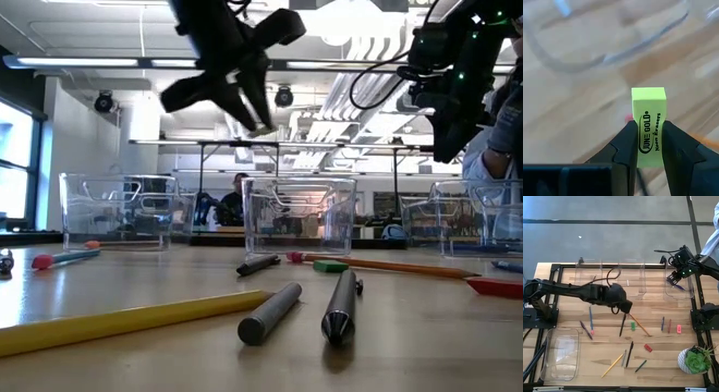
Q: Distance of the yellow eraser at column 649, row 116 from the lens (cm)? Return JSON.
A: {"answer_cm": 9.7}
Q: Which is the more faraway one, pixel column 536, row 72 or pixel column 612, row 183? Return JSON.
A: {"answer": "pixel column 536, row 72"}
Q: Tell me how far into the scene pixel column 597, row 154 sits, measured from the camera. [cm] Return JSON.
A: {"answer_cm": 6.6}
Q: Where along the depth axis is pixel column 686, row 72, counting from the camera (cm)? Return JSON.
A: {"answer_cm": 30.4}
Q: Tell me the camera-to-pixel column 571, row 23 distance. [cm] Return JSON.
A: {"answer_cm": 27.4}
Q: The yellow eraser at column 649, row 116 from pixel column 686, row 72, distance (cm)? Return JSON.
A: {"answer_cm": 23.6}
